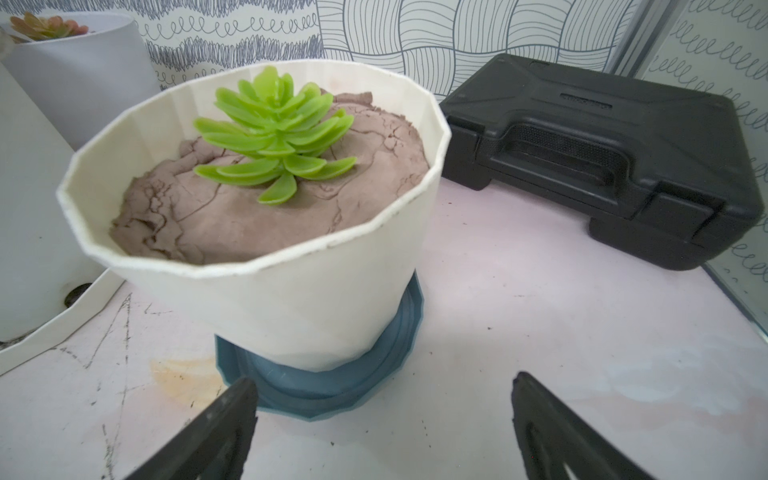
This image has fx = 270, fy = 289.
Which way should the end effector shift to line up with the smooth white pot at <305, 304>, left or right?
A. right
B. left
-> B.
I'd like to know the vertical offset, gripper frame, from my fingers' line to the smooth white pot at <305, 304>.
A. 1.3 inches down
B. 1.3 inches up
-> B.
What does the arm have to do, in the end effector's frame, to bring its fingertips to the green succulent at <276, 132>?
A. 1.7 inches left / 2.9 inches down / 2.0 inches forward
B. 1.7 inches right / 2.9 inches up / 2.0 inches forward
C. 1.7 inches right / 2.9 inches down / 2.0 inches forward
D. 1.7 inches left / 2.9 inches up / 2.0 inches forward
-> D.
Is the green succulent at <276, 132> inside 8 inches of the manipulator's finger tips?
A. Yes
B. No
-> A.
